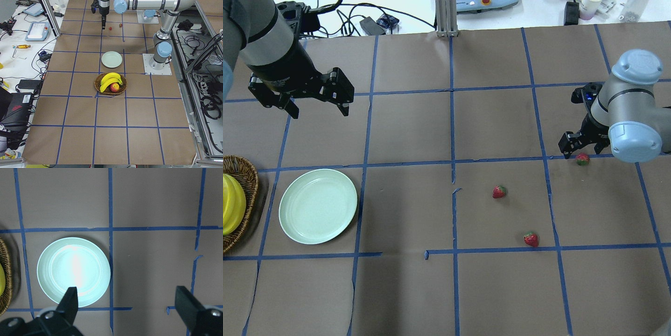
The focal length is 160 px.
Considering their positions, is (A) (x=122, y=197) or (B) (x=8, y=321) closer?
(B) (x=8, y=321)

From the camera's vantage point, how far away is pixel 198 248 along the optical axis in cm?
45.6

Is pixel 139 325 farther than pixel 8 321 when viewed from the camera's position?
Yes

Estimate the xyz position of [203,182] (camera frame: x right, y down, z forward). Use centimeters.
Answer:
(23.1, -17.7, 42.2)

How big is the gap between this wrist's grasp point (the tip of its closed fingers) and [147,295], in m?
0.345

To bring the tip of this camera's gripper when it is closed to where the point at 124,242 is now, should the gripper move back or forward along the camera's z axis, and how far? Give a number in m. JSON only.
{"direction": "forward", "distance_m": 0.290}

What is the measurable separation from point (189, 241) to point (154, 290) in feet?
0.557

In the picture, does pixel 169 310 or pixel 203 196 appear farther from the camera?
pixel 169 310

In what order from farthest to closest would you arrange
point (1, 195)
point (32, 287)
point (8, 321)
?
1. point (32, 287)
2. point (1, 195)
3. point (8, 321)

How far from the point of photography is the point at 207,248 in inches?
17.99

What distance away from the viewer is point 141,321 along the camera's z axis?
0.497 meters

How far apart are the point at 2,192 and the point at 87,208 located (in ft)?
0.731

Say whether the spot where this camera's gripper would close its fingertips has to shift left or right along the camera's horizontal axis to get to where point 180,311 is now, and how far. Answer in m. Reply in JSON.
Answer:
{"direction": "right", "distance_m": 0.043}

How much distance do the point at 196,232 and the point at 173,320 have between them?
0.270 m

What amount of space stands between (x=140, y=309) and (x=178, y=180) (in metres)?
0.373

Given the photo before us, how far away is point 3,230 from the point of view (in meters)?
0.438

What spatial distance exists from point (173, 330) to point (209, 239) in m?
0.296

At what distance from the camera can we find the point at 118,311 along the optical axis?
0.490 metres

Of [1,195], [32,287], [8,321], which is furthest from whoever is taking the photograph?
[32,287]

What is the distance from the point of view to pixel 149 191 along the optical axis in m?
0.424

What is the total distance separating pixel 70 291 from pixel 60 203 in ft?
1.149

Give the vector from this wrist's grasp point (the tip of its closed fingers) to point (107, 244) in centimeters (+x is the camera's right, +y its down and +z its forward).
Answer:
(-3.0, -5.7, 29.1)

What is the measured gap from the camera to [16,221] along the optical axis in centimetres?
43.5

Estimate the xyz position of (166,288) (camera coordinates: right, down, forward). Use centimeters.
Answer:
(15.4, 10.9, 47.7)

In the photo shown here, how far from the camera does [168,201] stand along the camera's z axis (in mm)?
430

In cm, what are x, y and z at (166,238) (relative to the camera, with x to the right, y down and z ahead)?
(14.3, -3.5, 44.9)

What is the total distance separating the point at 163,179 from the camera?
1.376 feet
